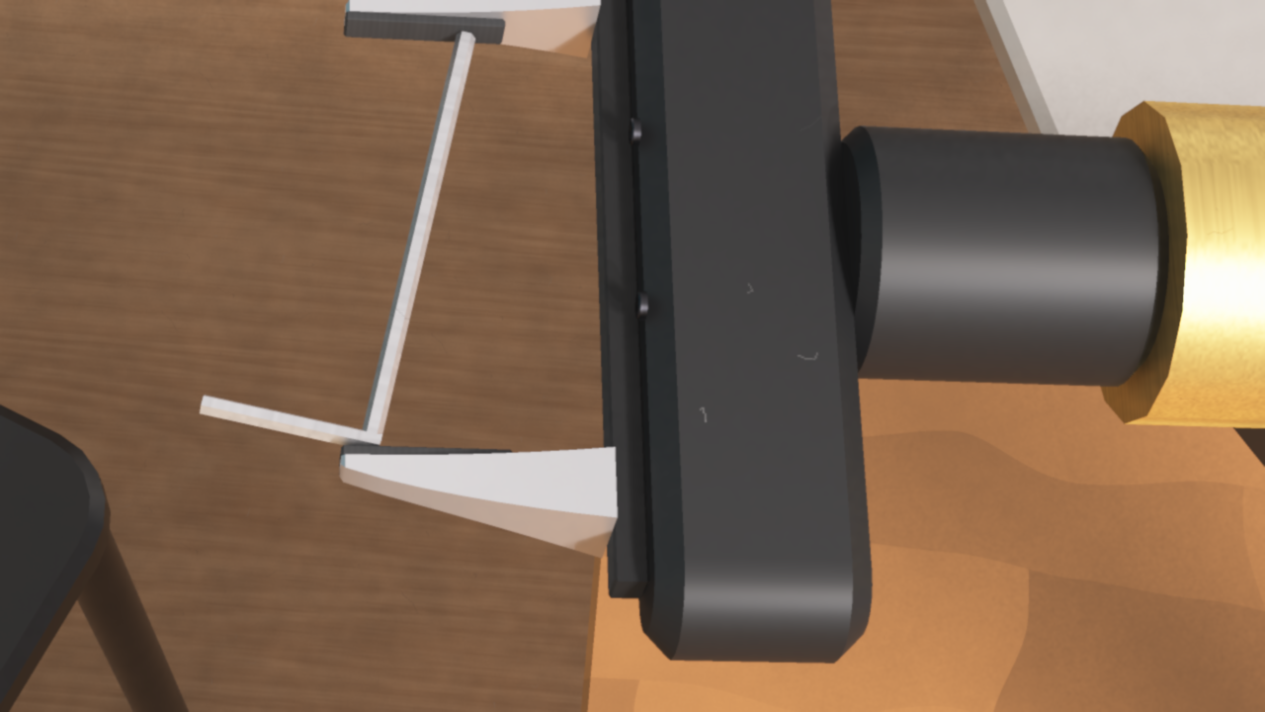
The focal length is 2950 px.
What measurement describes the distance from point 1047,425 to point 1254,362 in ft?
1.23

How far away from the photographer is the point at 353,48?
1.93 m

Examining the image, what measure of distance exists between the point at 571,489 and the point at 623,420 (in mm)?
18

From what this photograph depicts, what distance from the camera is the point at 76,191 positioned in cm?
188.7

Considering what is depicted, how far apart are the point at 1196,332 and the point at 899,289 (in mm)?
52

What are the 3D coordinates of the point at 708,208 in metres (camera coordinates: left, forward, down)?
(-0.013, 0.511, -0.026)

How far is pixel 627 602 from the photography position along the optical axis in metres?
0.86

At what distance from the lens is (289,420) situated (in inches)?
19.50

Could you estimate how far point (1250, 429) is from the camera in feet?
1.80

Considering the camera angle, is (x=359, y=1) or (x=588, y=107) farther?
(x=588, y=107)

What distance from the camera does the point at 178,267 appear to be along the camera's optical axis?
186.9cm

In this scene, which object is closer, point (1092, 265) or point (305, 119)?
point (1092, 265)

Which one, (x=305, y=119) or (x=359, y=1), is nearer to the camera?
(x=359, y=1)

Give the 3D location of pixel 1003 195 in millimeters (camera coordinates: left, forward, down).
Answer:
(-64, 510, -28)

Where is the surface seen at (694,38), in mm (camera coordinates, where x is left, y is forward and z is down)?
(-11, 526, -57)

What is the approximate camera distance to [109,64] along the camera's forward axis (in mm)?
1921

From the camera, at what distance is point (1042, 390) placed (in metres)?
0.89

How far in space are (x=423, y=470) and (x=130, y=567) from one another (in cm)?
133.5

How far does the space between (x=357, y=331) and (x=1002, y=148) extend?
1.36m

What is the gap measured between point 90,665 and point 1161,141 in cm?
133.8

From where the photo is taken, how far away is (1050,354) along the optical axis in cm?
51.7
